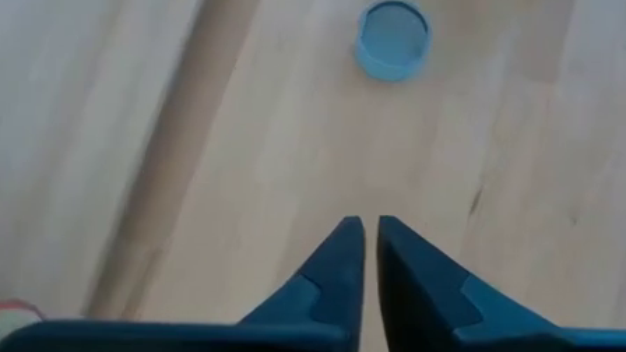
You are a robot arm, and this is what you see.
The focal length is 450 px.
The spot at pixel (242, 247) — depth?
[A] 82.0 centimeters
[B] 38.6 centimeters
B
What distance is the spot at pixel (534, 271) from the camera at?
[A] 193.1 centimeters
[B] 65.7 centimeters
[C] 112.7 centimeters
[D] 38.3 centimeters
D
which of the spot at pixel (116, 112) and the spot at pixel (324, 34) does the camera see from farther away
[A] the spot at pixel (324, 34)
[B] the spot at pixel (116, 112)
A
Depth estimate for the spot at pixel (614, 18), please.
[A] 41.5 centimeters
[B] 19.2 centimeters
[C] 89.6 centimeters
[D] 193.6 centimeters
A
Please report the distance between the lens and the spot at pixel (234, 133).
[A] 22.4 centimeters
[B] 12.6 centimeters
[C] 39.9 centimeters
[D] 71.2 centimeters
C
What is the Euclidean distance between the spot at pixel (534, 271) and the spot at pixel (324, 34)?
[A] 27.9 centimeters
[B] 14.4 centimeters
A
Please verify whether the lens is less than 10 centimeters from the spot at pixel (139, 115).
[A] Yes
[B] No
B
